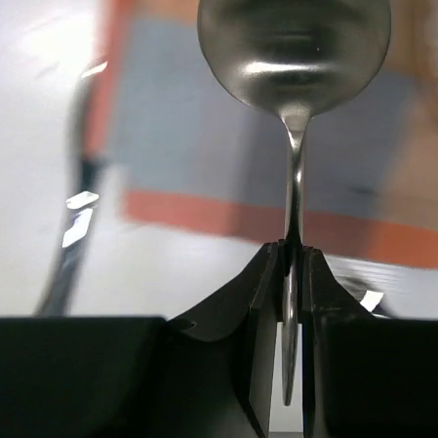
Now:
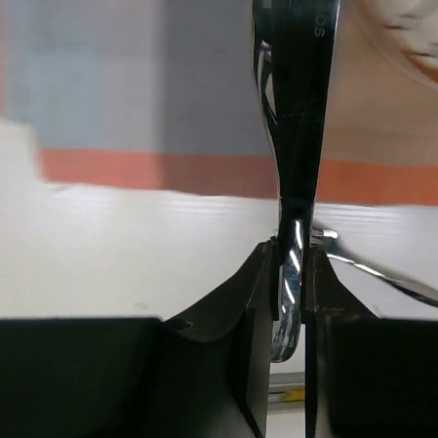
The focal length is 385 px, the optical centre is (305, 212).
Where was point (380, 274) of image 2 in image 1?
hidden
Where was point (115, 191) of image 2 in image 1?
[186, 233]
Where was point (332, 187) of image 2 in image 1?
[386, 248]
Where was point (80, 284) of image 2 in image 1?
hidden
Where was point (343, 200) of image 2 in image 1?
[394, 261]
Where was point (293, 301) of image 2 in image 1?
hidden
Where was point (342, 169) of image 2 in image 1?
[398, 232]
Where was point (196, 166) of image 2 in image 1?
[266, 217]
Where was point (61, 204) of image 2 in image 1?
[135, 240]
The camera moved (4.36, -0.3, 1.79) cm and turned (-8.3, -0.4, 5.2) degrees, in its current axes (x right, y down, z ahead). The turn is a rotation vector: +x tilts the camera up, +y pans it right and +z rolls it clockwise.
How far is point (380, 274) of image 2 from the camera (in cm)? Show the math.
Same point in image 1: hidden, so can't triangulate
Depth by eye: about 32.4 cm
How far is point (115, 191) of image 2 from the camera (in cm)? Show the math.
Same point in image 1: (186, 233)
Lens distortion: small
Corrected for the turn = (186, 233) rotated by (8.3, 0.4, -5.2) degrees = (189, 188)
Parallax in x = 189 - 115 = 74 px
Pixels from centre = 189 - 305 = -116 px
Depth = (focal length * move right - pixels from centre * move ahead) / parallax = (385 * 4.36 - (-116) * 1.79) / 74 = (1678.6 - (-207.64)) / 74 = 1886.24 / 74 = 25.5 cm
